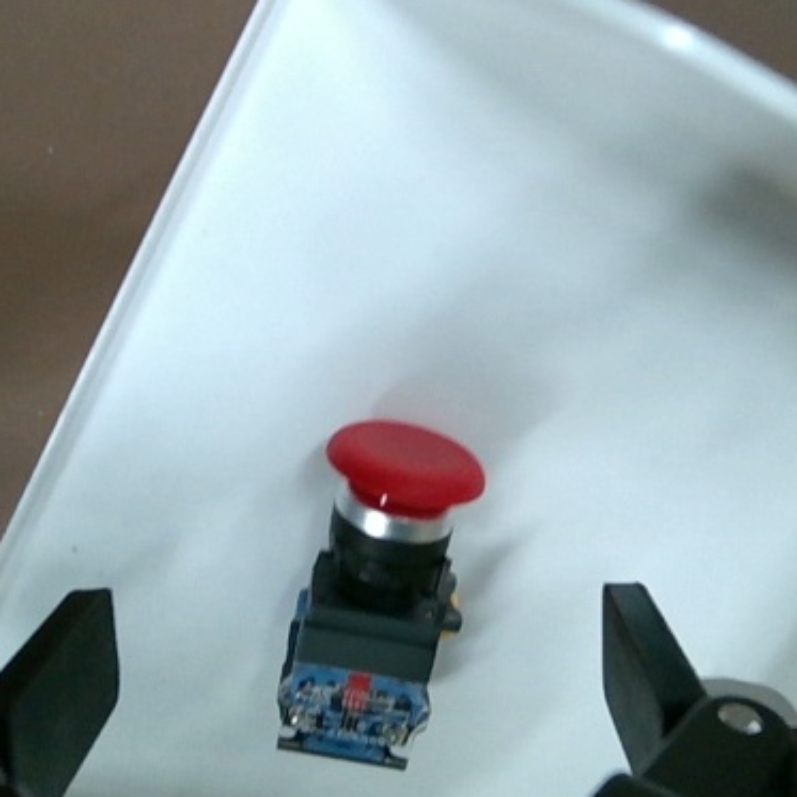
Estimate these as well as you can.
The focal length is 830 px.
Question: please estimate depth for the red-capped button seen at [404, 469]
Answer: 7.8 in

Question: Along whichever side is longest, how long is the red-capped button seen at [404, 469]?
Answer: 1.5 in

